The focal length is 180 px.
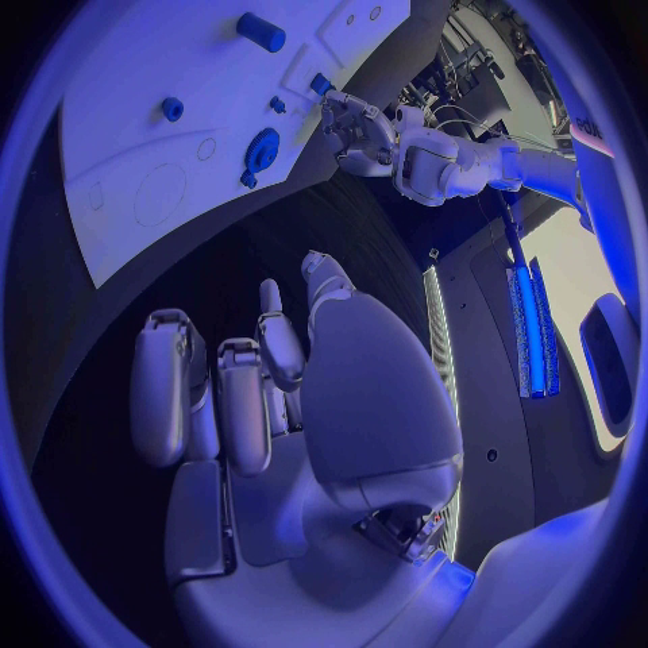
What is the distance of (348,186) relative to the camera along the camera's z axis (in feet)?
6.00

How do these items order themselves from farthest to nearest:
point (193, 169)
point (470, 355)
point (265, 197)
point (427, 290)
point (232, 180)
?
point (427, 290), point (470, 355), point (265, 197), point (232, 180), point (193, 169)

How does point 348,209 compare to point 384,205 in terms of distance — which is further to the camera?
point 384,205

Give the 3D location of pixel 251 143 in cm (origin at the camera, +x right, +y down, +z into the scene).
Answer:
(-9.2, -19.6, 19.1)

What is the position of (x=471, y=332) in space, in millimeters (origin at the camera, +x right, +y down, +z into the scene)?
(1534, 73, 1456)

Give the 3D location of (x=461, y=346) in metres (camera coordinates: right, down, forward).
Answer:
(1.405, 0.179, 1.484)

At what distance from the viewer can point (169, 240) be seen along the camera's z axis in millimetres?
197

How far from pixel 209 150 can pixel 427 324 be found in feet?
7.38

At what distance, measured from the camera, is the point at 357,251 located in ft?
4.57

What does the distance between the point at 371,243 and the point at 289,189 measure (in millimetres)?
1359

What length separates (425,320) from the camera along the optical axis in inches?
76.13

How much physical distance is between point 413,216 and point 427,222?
0.21 meters

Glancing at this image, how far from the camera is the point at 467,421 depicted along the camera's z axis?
3.602ft

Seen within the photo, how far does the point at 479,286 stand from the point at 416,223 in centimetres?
106.6

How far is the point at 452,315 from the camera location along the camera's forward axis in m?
1.74

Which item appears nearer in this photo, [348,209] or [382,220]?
[348,209]

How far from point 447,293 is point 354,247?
145.2cm

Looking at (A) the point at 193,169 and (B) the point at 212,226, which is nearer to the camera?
(A) the point at 193,169

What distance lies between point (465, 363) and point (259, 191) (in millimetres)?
1881

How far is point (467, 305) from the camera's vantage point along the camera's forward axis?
1.64 m

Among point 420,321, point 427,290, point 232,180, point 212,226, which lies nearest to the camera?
point 232,180

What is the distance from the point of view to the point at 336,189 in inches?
61.77

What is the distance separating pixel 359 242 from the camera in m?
1.48
